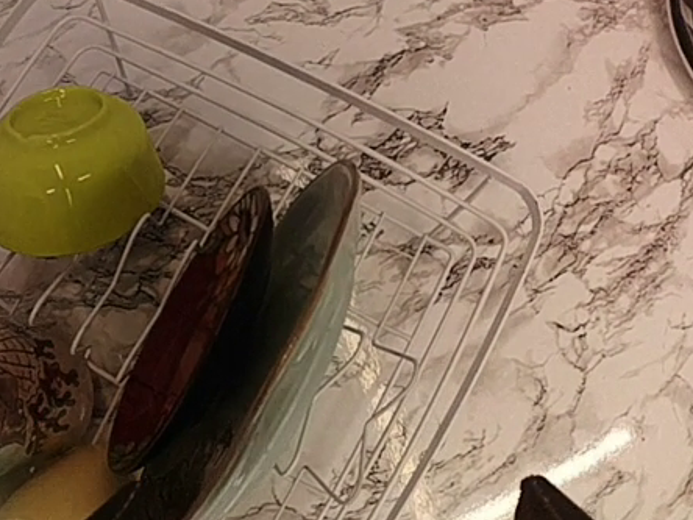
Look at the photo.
Check if point <113, 283> is closer to camera than point <428, 42>.
yes
Tell me the distance from the camera to point <503, 431>. I need it in millimeters. Digits only.
336
What is the distance between the camera and point <211, 75>? I need it in millimeters. Digits only.
356
What's the z-distance of point <58, 280> from the camera? I need it in millimeters. Digits only.
321
What is the depth value of point <273, 186>? I need it in millimeters. Digits only.
346
